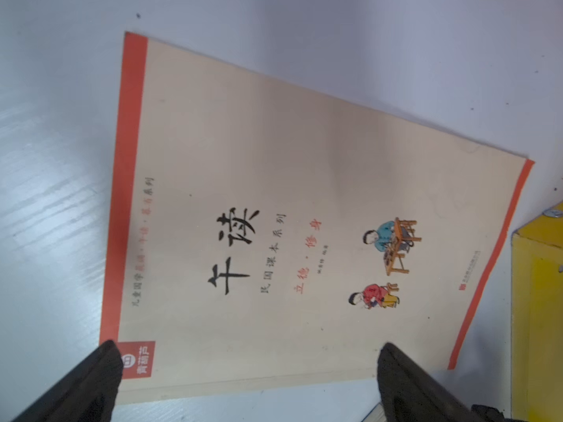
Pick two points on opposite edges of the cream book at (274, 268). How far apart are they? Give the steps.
Actual size ≈ 16.4 cm
Edge pixels: (236, 390), (330, 96)
Apparent size = sqrt((330 - 236)^2 + (390 - 96)^2) = 309 px
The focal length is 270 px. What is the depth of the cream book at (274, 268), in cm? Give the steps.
Depth = focal length * actual size / apparent size = 270 * 16.4 / 309 = 14.3 cm
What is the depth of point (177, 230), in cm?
12.5
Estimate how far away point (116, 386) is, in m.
0.091
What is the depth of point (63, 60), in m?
0.098
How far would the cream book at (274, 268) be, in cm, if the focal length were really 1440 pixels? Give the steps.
Depth = focal length * actual size / apparent size = 1440 * 16.4 / 309 = 76.4 cm
